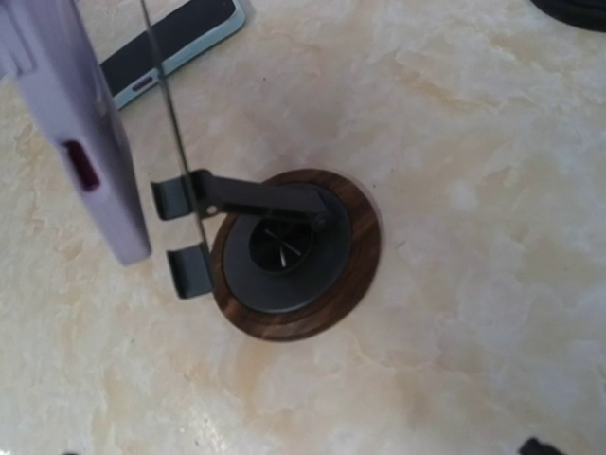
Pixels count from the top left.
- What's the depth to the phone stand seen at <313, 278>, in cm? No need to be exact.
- The phone stand seen at <313, 278> sits about 22 centimeters away.
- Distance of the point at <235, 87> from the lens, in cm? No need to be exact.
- Around 33 centimeters.
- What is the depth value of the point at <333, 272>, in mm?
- It's roughly 220 millimeters from the lens.
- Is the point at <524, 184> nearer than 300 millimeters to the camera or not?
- Yes.
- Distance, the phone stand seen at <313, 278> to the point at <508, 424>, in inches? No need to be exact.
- I get 4 inches.
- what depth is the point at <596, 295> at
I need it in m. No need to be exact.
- Close to 0.18 meters.
